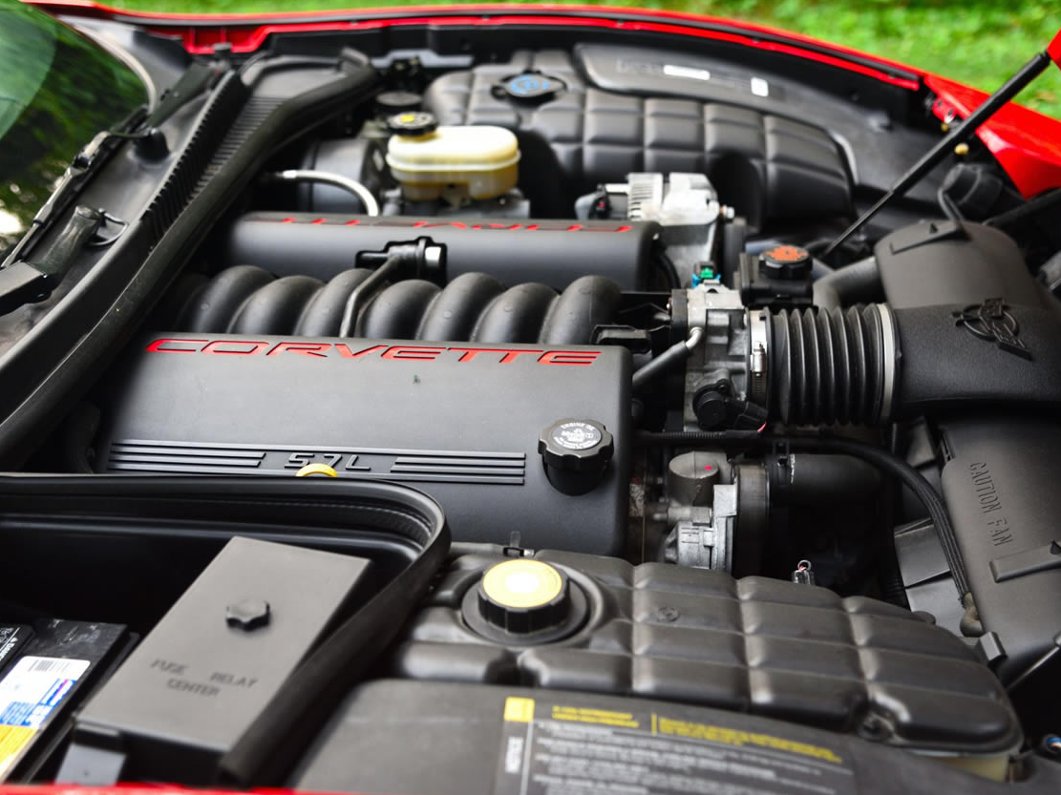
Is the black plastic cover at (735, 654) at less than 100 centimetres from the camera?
no
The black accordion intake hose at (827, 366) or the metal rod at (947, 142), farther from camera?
metal rod
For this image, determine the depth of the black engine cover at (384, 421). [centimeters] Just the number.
162
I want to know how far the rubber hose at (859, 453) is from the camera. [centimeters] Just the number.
170
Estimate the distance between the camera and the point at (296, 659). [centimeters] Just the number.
129
